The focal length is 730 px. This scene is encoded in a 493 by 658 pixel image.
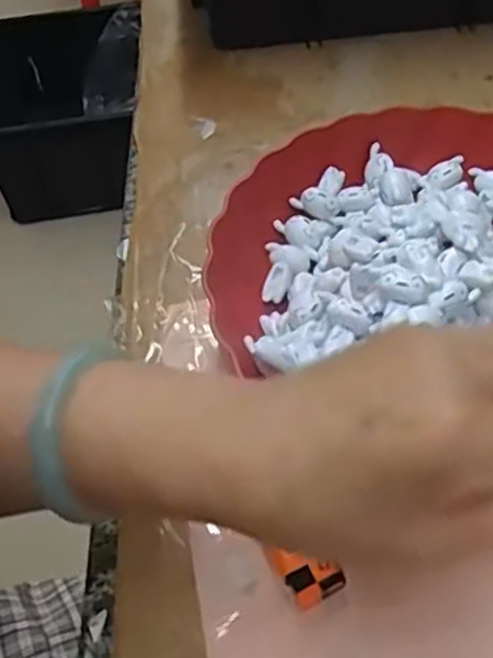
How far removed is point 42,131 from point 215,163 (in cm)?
98.9

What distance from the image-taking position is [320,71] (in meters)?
0.559

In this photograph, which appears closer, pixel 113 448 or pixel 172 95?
pixel 113 448

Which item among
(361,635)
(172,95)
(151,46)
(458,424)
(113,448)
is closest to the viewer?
(458,424)

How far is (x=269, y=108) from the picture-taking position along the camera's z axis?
53.4 centimetres

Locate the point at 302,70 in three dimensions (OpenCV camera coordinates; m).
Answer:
(0.044, -0.205, 0.559)

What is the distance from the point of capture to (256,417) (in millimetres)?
246

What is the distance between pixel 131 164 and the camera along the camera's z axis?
50.8cm

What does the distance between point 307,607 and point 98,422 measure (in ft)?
0.417

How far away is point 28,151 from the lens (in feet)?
4.660

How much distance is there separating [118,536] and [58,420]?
0.101 meters

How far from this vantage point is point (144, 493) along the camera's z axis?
0.867ft

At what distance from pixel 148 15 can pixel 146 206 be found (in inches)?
10.04

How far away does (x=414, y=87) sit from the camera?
54.7 cm

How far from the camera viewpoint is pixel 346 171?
45.2 centimetres

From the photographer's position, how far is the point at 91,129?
138.1cm

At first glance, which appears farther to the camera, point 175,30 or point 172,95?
point 175,30

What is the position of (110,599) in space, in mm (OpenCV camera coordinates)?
(-58, 114, 341)

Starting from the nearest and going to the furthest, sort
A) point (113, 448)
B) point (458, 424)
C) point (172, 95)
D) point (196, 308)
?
point (458, 424), point (113, 448), point (196, 308), point (172, 95)

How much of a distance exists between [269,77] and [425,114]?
0.156 m

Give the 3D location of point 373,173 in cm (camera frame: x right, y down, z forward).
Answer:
(7.9, -9.7, 44.6)

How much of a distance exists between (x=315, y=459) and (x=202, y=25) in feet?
1.587

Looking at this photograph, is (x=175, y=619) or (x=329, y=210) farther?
(x=329, y=210)
